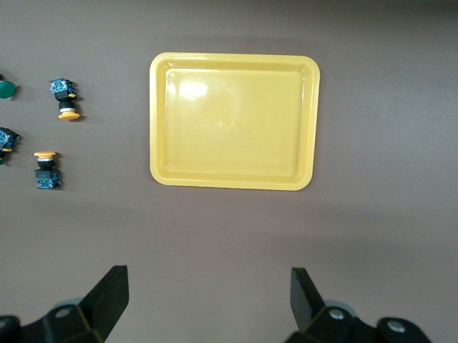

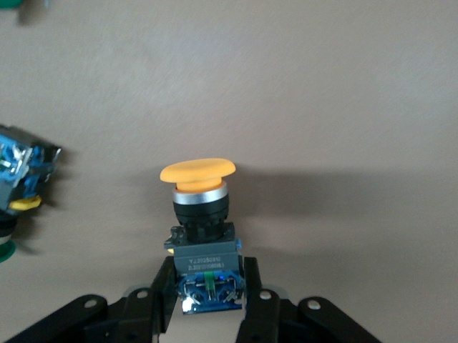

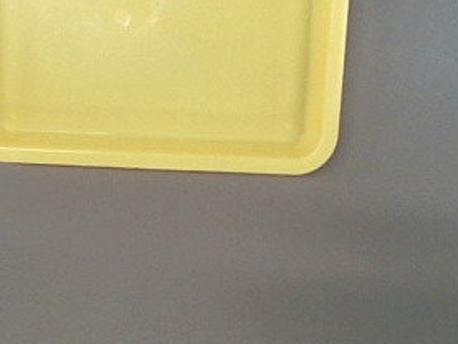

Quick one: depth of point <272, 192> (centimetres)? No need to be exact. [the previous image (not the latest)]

Looks like 18 cm.

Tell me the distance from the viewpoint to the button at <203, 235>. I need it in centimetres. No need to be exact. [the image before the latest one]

Its depth is about 14 cm.

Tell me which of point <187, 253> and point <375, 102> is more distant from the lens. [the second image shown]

point <375, 102>

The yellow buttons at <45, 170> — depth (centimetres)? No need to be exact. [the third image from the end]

59 cm.

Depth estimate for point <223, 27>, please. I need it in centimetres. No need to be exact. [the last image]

Its depth is about 58 cm.

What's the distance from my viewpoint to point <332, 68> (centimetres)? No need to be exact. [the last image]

Approximately 57 cm.

